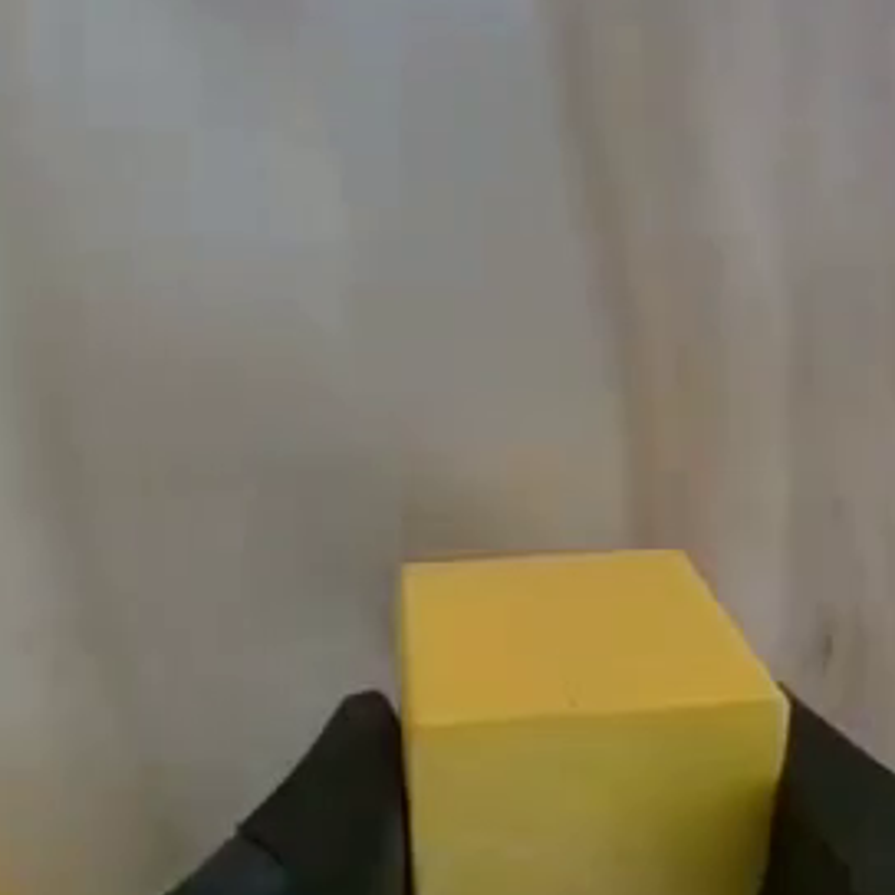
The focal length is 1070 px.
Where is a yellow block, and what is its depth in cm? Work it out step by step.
Position in the image: (593, 709)
Edge pixels: (408, 786), (782, 765)
Span in the image = √((782 - 408)² + (786 - 765)²) = 375 px
Physical span ≈ 2.9 cm
Depth = focal length · physical span / span in the image = 1070 · 2.9 / 375 = 8.3 cm
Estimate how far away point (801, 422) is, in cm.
11.2
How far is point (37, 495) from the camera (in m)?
0.12
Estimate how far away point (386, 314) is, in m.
0.11
